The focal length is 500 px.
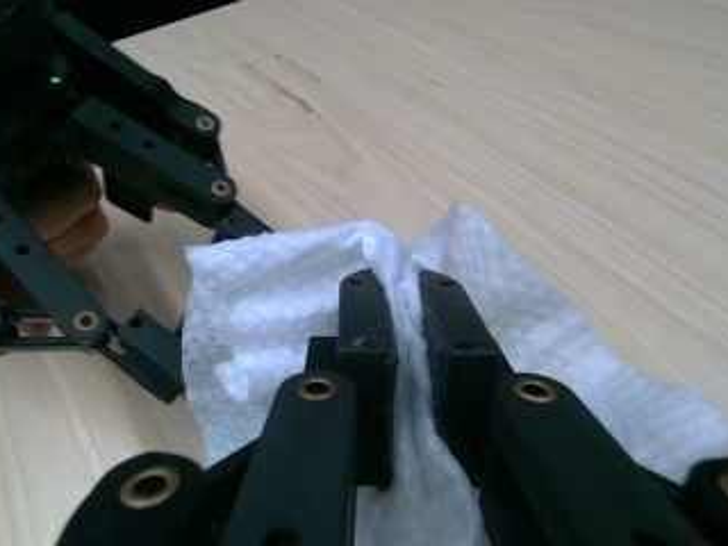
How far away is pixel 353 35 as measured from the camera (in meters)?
0.38

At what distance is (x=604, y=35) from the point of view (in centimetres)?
35.5

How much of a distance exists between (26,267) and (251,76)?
0.26m

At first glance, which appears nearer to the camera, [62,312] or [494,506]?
[494,506]

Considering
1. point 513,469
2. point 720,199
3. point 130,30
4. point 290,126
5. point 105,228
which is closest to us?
point 513,469

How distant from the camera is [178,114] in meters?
0.15

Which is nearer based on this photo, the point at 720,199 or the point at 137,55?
the point at 720,199

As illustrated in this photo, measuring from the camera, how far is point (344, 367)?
0.07m

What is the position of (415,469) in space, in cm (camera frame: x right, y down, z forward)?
(0.8, 3.1, 7.8)

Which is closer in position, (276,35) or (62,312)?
(62,312)

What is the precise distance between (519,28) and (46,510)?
40.1cm

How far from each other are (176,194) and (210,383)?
0.08 meters

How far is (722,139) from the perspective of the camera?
10.59 inches

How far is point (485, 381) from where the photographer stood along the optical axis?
74 millimetres

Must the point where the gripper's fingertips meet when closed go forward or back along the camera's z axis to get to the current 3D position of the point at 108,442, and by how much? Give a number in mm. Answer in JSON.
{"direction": "forward", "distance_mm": 58}

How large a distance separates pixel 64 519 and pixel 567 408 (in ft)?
0.54

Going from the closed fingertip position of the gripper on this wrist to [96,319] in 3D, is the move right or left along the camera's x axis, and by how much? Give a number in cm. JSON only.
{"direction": "left", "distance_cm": 7.2}

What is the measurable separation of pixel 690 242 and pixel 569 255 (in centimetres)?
5.4

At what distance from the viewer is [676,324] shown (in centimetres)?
19.4

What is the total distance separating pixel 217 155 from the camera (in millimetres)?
158

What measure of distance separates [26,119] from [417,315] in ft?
0.38

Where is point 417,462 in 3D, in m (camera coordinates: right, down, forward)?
(0.008, 0.030, 0.078)

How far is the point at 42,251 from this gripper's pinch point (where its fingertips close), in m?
0.09

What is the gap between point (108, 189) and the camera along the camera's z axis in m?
0.17

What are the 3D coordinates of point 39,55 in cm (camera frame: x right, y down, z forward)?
(-9.0, -6.0, 13.2)

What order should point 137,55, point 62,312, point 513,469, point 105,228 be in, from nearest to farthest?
1. point 513,469
2. point 62,312
3. point 105,228
4. point 137,55

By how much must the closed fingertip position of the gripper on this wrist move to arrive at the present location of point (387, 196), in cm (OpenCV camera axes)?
(0.7, -4.5, 13.8)
